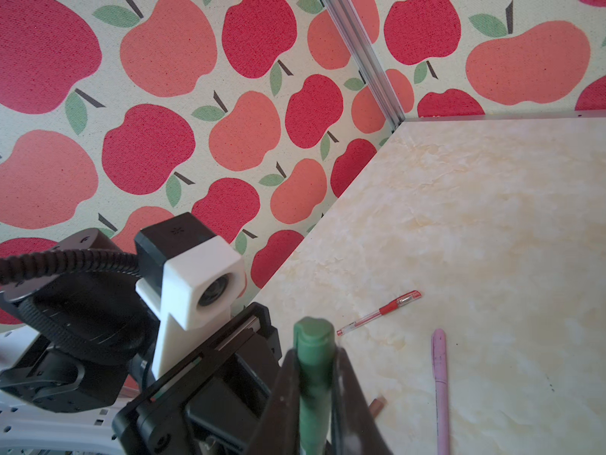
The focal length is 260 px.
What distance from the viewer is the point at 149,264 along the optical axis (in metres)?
0.126

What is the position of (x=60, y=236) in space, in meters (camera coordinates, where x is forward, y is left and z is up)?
(0.534, 0.483, -0.015)

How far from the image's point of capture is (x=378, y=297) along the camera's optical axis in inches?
16.99

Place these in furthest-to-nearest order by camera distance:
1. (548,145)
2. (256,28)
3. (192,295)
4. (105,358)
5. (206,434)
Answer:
(256,28)
(548,145)
(105,358)
(206,434)
(192,295)

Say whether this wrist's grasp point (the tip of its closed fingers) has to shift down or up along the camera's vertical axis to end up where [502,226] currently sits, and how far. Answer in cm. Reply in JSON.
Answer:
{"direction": "up", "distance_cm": 4.7}

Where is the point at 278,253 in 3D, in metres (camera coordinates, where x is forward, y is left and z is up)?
(0.740, 0.066, -0.067)

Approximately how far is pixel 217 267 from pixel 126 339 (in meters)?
0.124

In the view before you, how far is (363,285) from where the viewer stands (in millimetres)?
467

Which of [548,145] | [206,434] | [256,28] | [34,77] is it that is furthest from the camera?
[256,28]

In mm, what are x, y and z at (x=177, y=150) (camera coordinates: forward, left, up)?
(565, 272, 159)

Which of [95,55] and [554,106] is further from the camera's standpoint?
[95,55]

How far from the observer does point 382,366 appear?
14.31 inches

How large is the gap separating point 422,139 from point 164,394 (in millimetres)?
645

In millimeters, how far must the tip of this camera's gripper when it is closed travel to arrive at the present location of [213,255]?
64

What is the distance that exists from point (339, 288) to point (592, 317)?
1.102 ft

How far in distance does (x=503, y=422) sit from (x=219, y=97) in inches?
26.46

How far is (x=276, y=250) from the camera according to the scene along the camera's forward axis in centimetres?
73.4

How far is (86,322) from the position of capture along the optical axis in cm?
17.1

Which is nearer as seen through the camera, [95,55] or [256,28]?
[95,55]

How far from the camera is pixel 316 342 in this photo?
3.28 inches

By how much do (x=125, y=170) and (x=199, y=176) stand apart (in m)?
0.138

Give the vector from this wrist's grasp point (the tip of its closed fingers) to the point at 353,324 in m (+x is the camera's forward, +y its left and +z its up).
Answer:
(0.332, -0.083, -0.105)

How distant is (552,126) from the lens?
391 mm

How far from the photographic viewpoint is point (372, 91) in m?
0.711

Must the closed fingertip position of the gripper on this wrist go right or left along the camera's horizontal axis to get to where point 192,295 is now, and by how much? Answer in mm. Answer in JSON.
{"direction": "left", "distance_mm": 50}

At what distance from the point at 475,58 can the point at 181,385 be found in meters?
0.643
